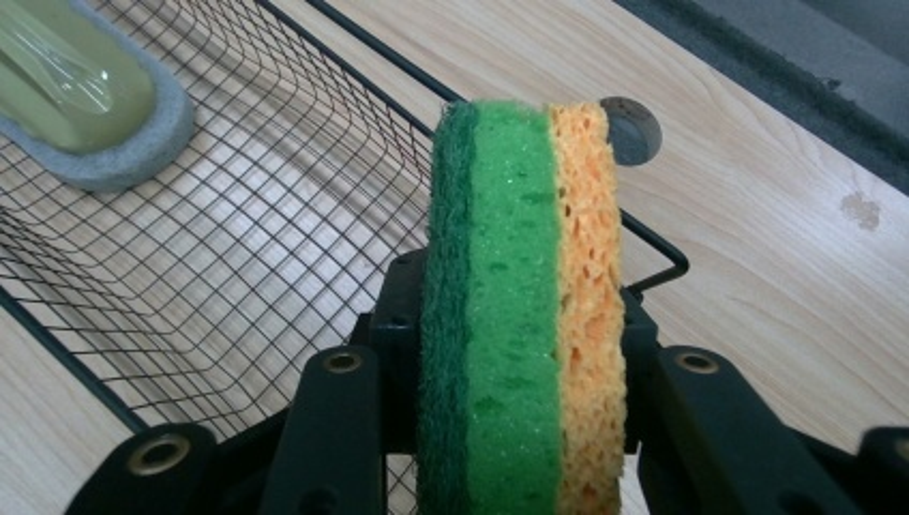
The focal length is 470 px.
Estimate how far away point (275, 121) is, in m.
0.266
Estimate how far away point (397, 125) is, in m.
0.269
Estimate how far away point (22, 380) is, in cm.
21.5
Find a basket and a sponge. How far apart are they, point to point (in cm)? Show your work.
Basket: pixel (187, 282), depth ≈ 23.4 cm
Sponge: pixel (101, 125), depth ≈ 22.2 cm
Gap in the image plane ≈ 8.3 cm
Depth gap = 23.4 − 22.2 = 1.2 cm
Total distance = √(gap in the image plane² + depth gap²) = √(8.3² + 1.2²) = 8.4 cm
